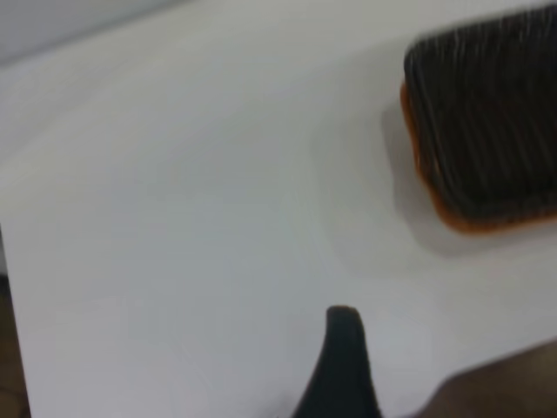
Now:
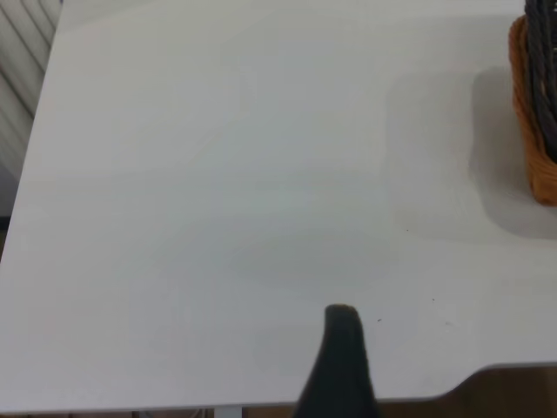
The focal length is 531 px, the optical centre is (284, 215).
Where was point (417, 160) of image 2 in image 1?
[350, 209]
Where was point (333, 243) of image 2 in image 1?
[303, 306]
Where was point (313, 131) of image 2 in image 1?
[257, 206]
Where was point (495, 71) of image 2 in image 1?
[395, 101]
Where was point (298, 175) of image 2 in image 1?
[257, 252]
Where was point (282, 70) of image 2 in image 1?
[213, 153]
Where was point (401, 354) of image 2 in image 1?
[380, 386]
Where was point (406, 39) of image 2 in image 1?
[312, 89]
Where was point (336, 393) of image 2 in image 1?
on the gripper
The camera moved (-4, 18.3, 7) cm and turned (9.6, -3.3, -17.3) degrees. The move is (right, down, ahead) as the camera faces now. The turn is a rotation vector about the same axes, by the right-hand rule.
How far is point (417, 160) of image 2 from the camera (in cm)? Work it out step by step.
Same point in image 1: (350, 209)
Lens distortion: small
Without the rotation = (350, 209) rotated by (-9.6, 3.3, 17.3) degrees = (367, 323)
Shift in y = 323 - 160 = 163 px
Pixels from centre = 323 - 215 = 108 px
Depth = (focal length × move down - pixels from centre × move ahead) / shift = (531 × 18.3 - 108 × 7) / 163 = (9717.3 - 756) / 163 = 8961.3 / 163 = 55.0 cm
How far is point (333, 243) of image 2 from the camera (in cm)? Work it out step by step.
Same point in image 1: (303, 306)
Lens distortion: small
Without the rotation = (303, 306) rotated by (-9.6, 3.3, 17.3) degrees = (292, 407)
Shift in y = 407 - 243 = 164 px
Pixels from centre = 407 - 215 = 192 px
Depth = (focal length × move down - pixels from centre × move ahead) / shift = (531 × 18.3 - 192 × 7) / 164 = (9717.3 - 1344) / 164 = 8373.3 / 164 = 51.1 cm
